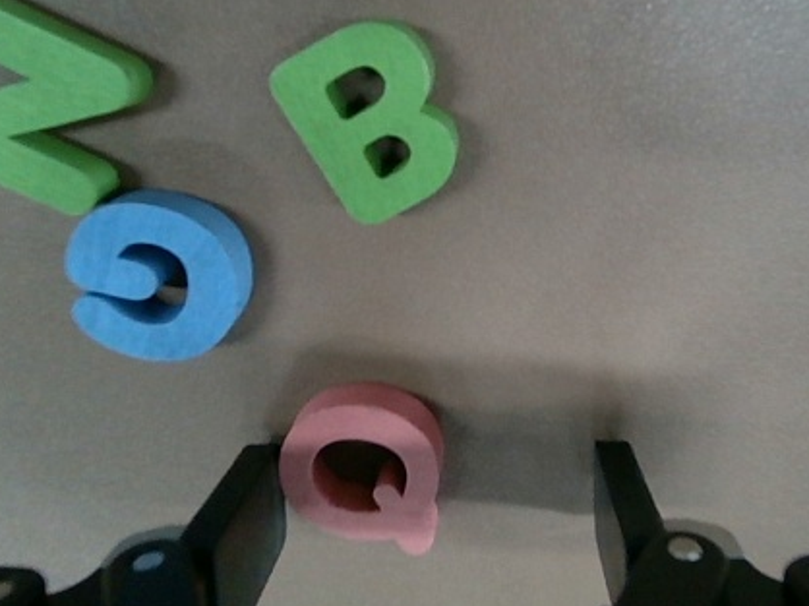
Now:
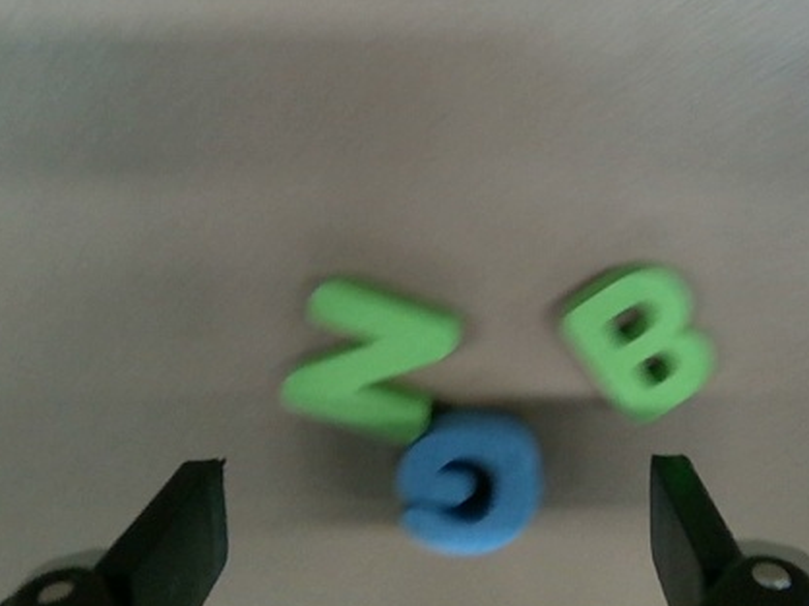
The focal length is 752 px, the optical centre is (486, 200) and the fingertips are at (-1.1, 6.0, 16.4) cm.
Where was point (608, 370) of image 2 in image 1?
[325, 148]
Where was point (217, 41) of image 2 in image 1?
out of view
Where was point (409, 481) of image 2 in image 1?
[82, 261]
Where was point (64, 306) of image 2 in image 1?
out of view
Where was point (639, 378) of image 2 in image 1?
[365, 164]
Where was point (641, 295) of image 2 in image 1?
[370, 54]
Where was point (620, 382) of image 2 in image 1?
[339, 165]
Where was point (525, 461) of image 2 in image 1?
[226, 256]
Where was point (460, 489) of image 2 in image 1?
[148, 280]
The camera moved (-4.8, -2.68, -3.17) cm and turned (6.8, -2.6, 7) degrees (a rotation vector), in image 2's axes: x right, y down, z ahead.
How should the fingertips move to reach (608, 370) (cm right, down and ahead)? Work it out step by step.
Same point in image 1: (325, 148)
Lens distortion: small
With the camera's turn undone = (325, 148) rotated by (-6.8, 2.6, -7) degrees = (361, 255)
Disparity in x = 361 - 608 = -247 px
Pixels from centre = 361 - 486 = -125 px
Depth = (focal length * move right - pixels from centre * move ahead) / disparity = (752 * (-4.8) - (-125) * (-3.17)) / (-247) = (-3609.6 - 396.25) / (-247) = -4005.85 / (-247) = 16.2 cm
Right of the camera = (x - centre x) * depth / focal length = (608 - 486) * 16.2 / 752 = 2.6 cm
Down from the camera = (y - centre y) * depth / focal length = (370 - 200) * 16.2 / 752 = 3.7 cm
From the fingertips = (right, down, depth) - fingertips = (2.6, 3.7, 16.2) - (-1.1, 6.0, 16.4) = (3.7, -2.3, -0.2) cm
Between the fingers? no
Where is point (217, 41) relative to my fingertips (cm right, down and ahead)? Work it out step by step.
Same point in image 1: out of view, so can't triangulate
Estimated depth ~ 15.2 cm
Right of the camera = (x - centre x) * depth / focal length = (217 - 486) * 15.2 / 752 = -5.4 cm
Down from the camera = (y - centre y) * depth / focal length = (41 - 200) * 15.2 / 752 = -3.2 cm
From the fingertips = (right, down, depth) - fingertips = (-5.4, -3.2, 15.2) - (-1.1, 6.0, 16.4) = (-4.3, -9.2, -1.2) cm
Between the fingers? no
